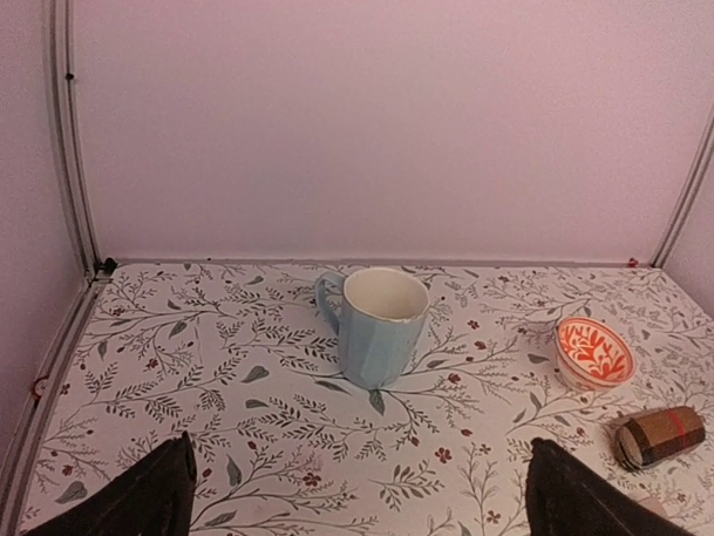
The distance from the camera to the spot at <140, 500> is 66 mm.
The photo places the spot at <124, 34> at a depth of 387 mm.
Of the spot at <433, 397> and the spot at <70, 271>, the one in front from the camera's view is the spot at <433, 397>.
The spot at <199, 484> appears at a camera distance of 293 mm.
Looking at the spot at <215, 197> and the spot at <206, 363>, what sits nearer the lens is the spot at <206, 363>.
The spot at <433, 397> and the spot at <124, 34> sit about 574 mm from each other.
